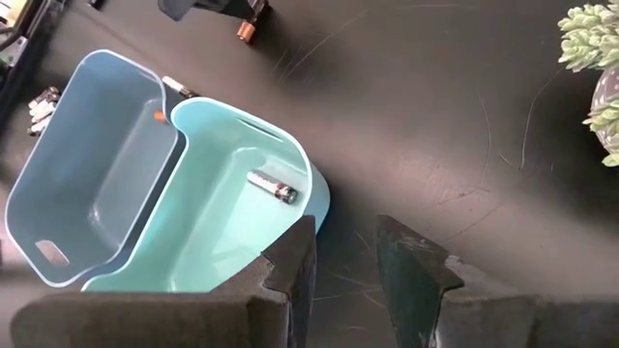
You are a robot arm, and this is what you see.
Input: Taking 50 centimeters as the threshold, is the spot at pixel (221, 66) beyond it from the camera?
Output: no
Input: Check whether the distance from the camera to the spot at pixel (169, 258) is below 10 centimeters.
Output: no
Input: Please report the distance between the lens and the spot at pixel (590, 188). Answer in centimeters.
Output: 21 centimeters
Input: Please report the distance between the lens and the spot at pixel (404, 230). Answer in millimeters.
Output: 91 millimeters
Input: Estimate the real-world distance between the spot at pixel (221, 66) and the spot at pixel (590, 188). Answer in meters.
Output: 0.35 meters
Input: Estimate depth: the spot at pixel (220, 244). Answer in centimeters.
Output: 30 centimeters
